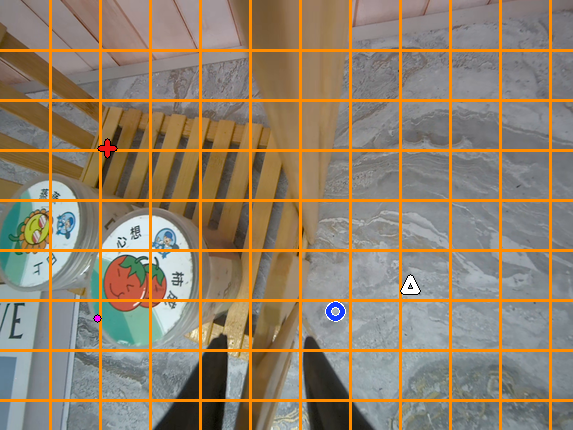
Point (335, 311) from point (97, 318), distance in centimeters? Around 18.7 cm.
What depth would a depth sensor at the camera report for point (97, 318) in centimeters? The depth is 13.7 cm.
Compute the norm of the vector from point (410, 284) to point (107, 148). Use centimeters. Around 35.1 cm.
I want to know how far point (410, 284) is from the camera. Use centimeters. Roughly 22.7 cm from the viewpoint.
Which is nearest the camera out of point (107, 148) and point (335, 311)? Point (335, 311), I think.
